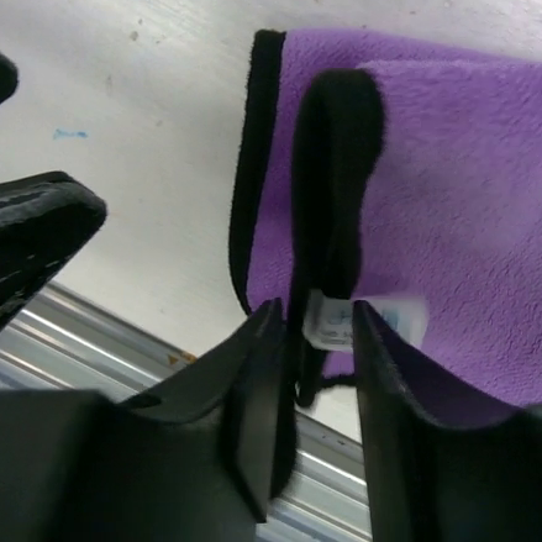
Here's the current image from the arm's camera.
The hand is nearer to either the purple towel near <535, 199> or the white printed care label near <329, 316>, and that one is the white printed care label.
